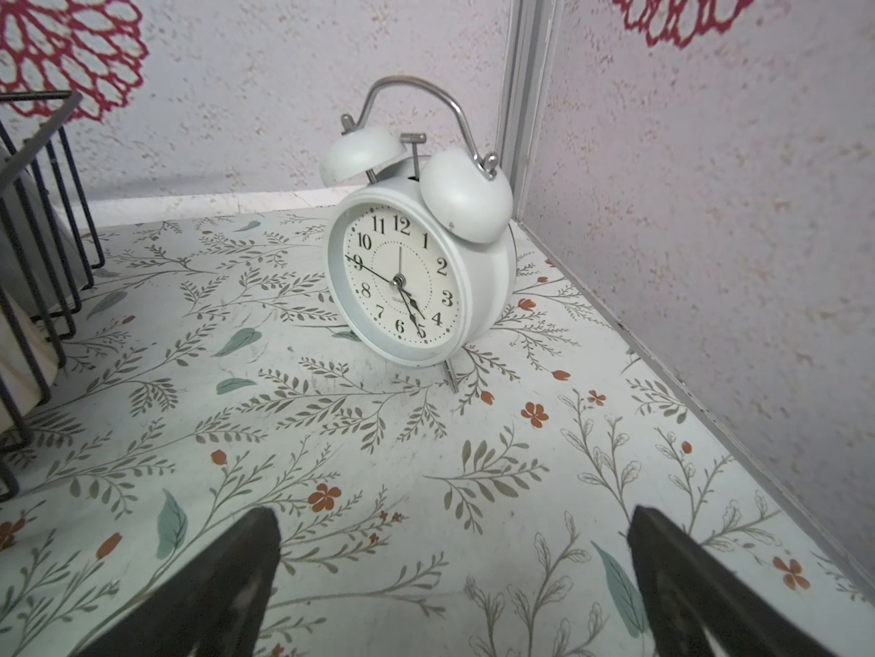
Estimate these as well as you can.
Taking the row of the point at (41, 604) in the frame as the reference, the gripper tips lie above it.
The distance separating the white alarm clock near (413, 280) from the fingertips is 142 millimeters.
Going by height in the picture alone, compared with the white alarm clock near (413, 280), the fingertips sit lower.
